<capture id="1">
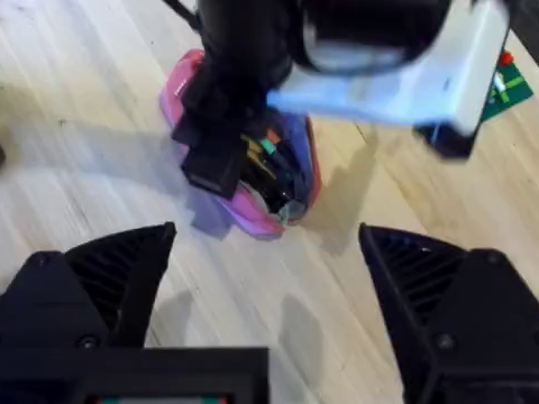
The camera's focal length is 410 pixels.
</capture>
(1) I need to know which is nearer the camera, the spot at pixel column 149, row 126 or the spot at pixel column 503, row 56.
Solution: The spot at pixel column 149, row 126
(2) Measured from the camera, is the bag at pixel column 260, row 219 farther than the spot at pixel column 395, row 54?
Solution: Yep
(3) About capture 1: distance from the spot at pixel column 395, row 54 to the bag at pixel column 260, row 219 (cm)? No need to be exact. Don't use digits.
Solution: Twenty-three centimetres
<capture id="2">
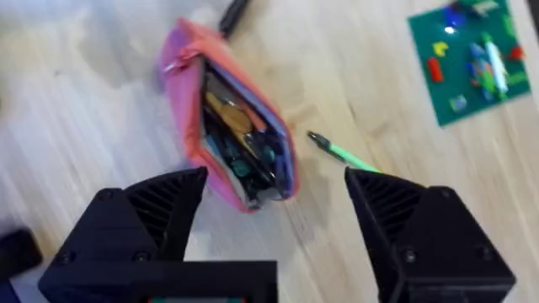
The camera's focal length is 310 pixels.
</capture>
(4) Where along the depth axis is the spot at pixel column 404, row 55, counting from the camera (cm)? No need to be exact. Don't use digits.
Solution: Forty-two centimetres
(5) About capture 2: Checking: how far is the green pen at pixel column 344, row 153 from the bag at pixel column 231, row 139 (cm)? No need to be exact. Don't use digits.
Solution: Fifteen centimetres
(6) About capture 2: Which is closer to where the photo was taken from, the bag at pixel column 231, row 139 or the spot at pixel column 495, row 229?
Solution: The bag at pixel column 231, row 139
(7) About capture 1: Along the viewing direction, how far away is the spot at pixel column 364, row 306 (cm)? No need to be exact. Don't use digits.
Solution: Forty-eight centimetres
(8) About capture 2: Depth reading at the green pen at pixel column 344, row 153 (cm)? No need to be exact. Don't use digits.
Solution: Forty centimetres
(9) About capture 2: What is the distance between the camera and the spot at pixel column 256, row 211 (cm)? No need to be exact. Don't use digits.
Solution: Thirty-nine centimetres
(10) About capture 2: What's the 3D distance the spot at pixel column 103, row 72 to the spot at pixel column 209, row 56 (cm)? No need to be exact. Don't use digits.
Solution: Fifteen centimetres
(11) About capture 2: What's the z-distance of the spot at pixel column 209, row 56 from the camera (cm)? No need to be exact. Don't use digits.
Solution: Twenty-nine centimetres
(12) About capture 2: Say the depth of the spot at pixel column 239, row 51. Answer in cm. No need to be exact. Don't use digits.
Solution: Thirty-eight centimetres
